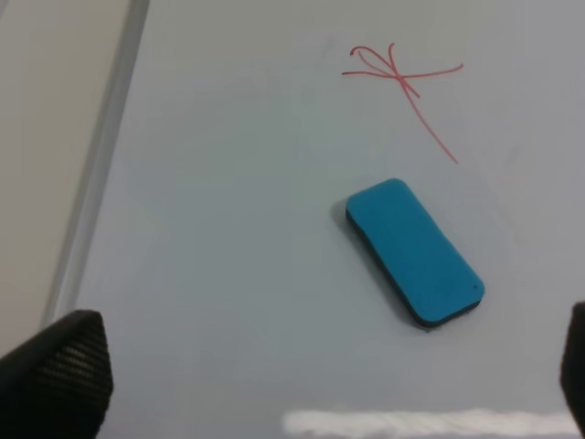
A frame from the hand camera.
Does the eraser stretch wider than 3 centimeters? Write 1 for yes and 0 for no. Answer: 1
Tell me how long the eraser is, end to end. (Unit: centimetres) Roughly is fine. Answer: 10
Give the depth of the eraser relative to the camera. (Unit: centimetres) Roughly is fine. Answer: 37
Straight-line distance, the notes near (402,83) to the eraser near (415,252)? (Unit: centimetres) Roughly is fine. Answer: 15
